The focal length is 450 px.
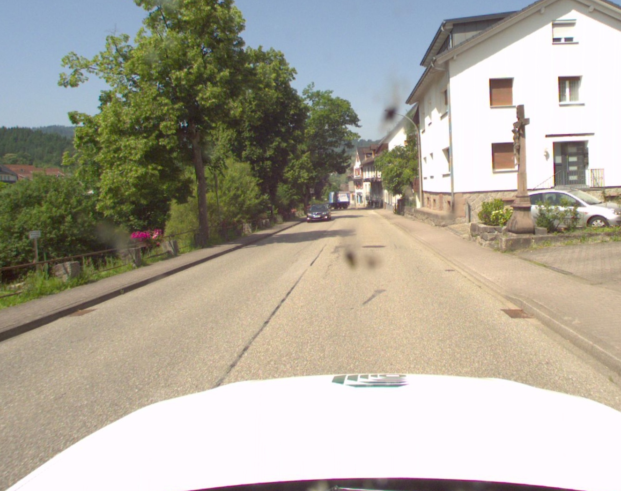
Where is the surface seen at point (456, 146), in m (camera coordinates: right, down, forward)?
(6.83, -4.52, 20.12)

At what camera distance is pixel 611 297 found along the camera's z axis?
5.79 m

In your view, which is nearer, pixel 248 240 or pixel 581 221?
pixel 581 221

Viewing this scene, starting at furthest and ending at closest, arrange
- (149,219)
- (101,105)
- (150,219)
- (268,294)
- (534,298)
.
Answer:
(150,219)
(149,219)
(101,105)
(268,294)
(534,298)

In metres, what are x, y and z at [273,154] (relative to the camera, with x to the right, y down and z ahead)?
(-2.70, -6.82, 34.37)

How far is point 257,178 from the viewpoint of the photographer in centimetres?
3467

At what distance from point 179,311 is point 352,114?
55.6 metres

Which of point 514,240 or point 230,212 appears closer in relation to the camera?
point 514,240

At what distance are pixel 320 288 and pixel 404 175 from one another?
28.3 metres

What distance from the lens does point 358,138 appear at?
5937 centimetres

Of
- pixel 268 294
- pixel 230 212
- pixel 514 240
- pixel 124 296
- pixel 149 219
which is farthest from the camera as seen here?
pixel 149 219

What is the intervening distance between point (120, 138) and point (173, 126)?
191cm

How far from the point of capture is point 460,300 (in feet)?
22.4

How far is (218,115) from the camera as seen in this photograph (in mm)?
16031

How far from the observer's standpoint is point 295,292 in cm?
816

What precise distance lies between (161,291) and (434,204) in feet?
64.6

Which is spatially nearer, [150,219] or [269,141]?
[269,141]

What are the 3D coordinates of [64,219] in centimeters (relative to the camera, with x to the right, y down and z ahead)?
(-1623, -182, 3254)

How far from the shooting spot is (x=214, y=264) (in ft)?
43.6

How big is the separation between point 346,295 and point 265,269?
4116 millimetres

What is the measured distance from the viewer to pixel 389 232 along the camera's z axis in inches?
870

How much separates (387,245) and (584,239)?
6368 millimetres

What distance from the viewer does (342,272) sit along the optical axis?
10.1m
